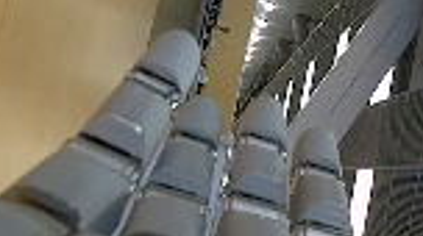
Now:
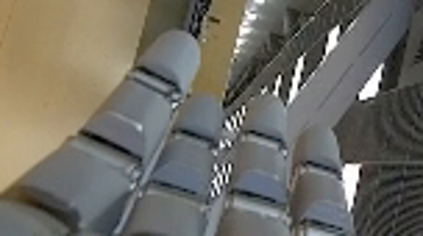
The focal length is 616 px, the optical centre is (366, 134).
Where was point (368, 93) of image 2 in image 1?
[380, 96]
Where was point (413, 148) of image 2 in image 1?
out of view
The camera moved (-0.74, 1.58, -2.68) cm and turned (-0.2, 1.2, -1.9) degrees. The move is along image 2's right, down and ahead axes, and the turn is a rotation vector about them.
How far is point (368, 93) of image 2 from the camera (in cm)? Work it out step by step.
Match in image 1: (380, 96)
Lens distortion: small
With the camera's turn undone = (380, 96) rotated by (0.2, -1.2, 1.9) degrees = (368, 94)
Disparity in y = 94 - 93 = 1 px, too small to triangulate
Estimated depth ~ 565.3 cm
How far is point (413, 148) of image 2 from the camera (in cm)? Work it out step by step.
Match in image 1: out of view, so can't triangulate
Estimated depth ~ 424.9 cm
